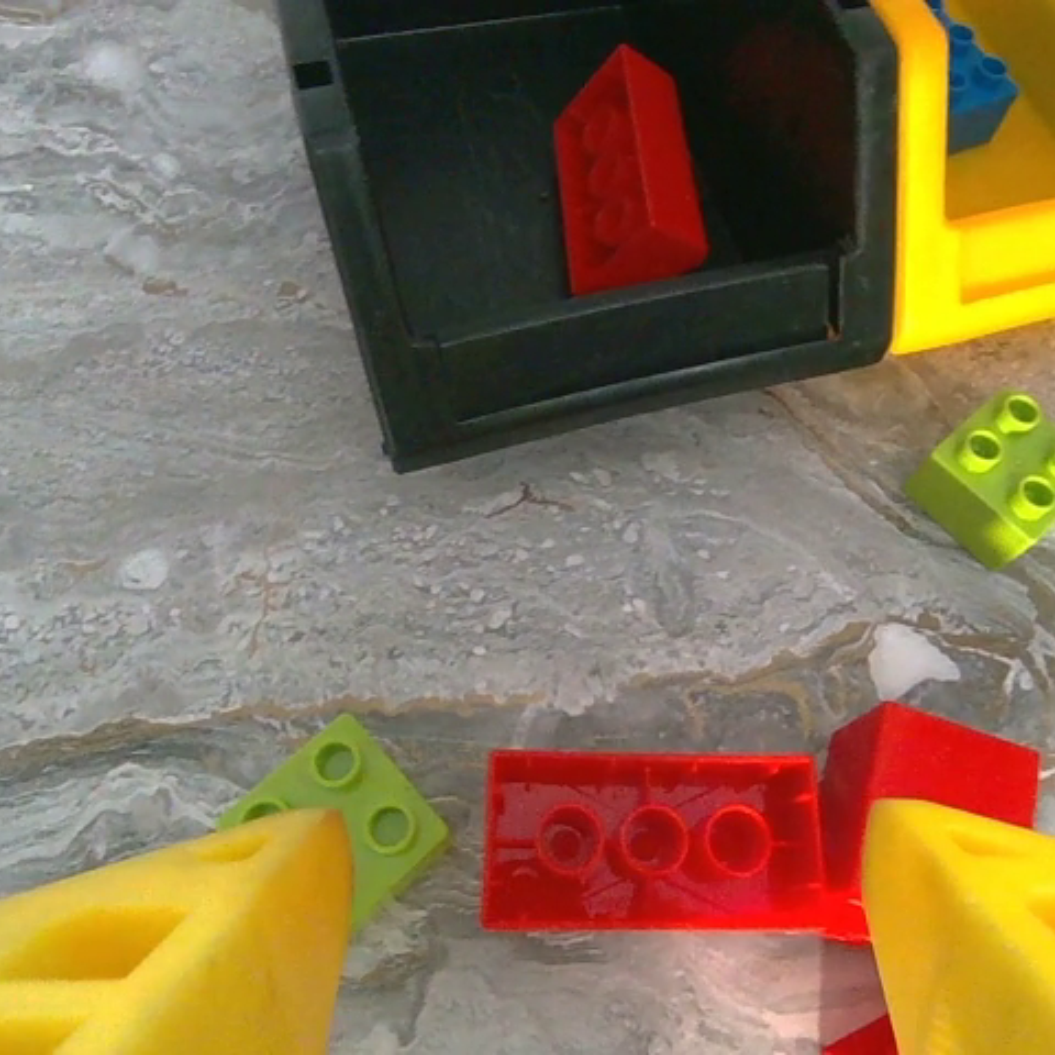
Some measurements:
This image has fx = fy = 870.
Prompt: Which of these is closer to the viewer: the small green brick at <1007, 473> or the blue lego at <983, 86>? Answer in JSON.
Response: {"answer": "small green brick"}

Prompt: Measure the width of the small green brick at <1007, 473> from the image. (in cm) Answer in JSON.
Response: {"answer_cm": 4}

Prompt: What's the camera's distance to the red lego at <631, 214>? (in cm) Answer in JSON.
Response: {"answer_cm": 22}

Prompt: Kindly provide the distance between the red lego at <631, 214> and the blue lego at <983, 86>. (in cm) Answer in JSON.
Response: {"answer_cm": 13}

